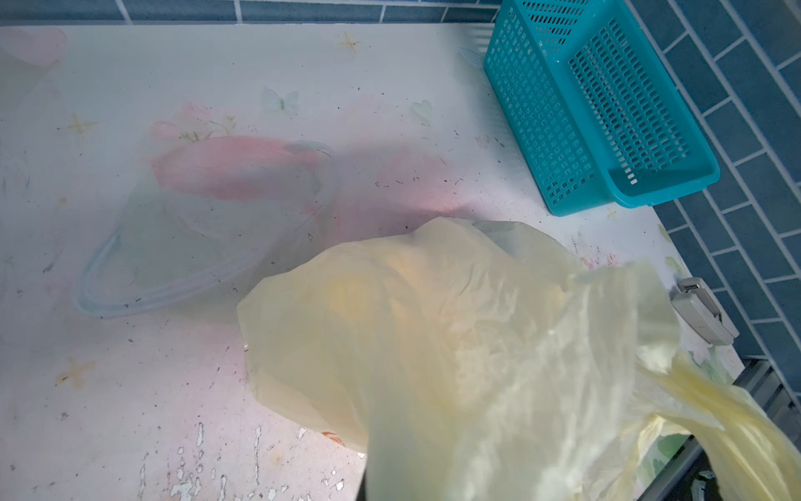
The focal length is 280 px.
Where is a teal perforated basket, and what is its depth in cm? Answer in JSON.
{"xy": [598, 109], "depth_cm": 53.9}
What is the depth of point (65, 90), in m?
0.28
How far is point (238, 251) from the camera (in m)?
0.29
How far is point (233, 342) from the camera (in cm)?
26.6
